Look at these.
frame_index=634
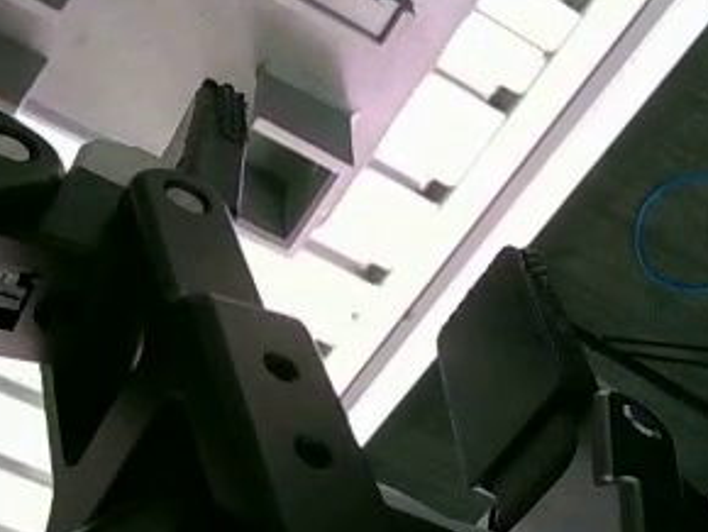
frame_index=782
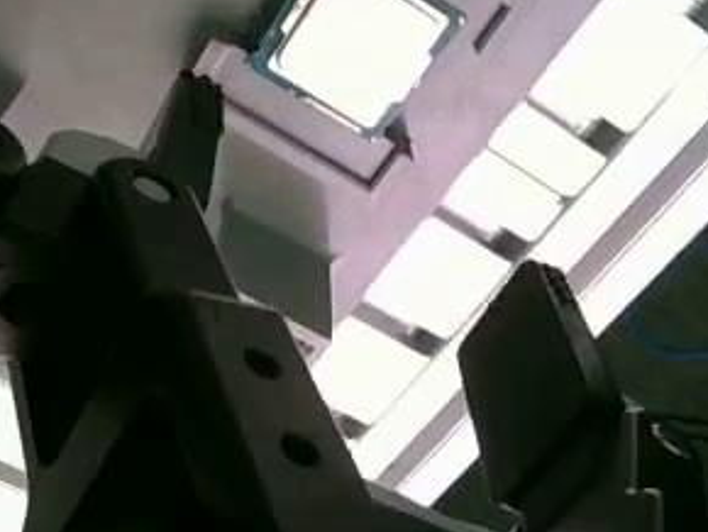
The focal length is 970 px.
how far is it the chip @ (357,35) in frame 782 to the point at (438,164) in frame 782 approx. 47 mm
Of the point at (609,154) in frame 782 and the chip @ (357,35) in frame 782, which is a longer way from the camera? the point at (609,154) in frame 782
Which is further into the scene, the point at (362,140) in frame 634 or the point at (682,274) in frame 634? the point at (682,274) in frame 634
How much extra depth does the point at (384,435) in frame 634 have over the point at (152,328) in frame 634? approx. 1429 mm
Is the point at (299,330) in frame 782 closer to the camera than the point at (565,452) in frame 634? nope
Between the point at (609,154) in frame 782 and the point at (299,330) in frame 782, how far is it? approx. 99 mm
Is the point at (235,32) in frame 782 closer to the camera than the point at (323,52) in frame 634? yep
